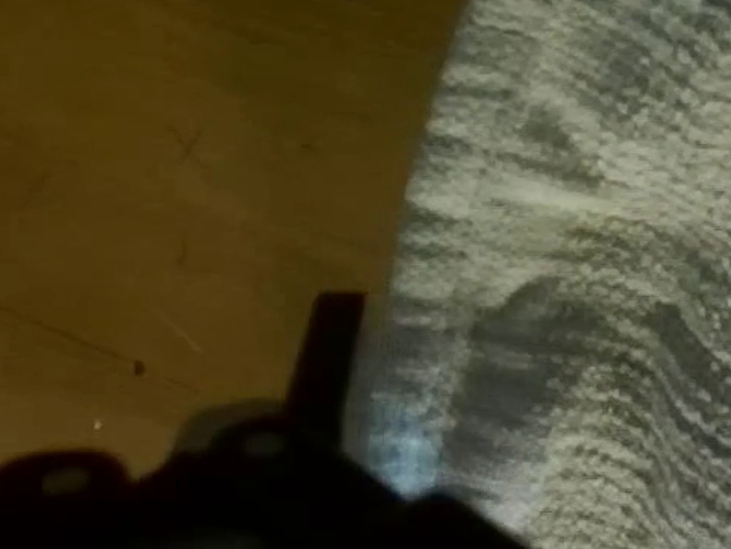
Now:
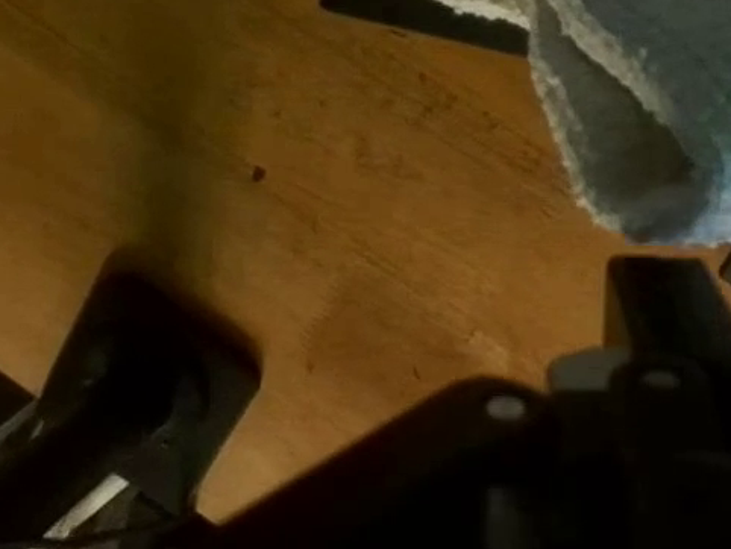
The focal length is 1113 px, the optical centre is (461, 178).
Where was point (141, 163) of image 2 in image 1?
hidden
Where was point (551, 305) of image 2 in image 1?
out of view
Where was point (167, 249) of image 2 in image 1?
out of view
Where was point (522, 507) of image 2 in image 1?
on the gripper
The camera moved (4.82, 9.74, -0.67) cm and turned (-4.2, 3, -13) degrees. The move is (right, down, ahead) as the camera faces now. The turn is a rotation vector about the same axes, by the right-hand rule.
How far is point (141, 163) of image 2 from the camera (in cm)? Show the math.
Same point in image 1: hidden, so can't triangulate
Depth: about 43.1 cm
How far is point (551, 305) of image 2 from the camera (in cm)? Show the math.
Same point in image 1: out of view, so can't triangulate
Depth: about 40.3 cm
